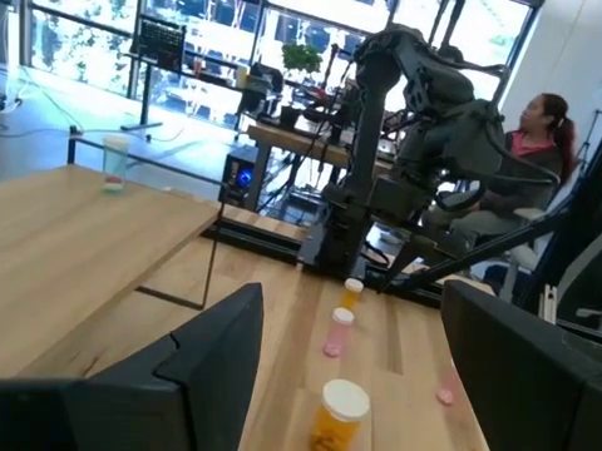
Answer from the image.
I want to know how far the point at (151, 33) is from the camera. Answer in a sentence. Along the camera's viewing axis, the point at (151, 33) is 3698 millimetres out.
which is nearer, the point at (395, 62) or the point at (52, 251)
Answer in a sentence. Checking the point at (395, 62) against the point at (52, 251), the one with less depth is the point at (52, 251).
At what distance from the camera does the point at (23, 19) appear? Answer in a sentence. The point at (23, 19) appears at a camera distance of 3972 millimetres.
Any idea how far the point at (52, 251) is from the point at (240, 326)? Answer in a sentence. The actual distance between the point at (52, 251) and the point at (240, 326) is close to 313 millimetres.
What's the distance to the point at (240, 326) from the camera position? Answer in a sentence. The distance from the camera to the point at (240, 326) is 83 millimetres.
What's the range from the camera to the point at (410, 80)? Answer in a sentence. The point at (410, 80) lies at roughly 499 millimetres from the camera.
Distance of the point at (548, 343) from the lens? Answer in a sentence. The point at (548, 343) has a depth from the camera of 67 millimetres.
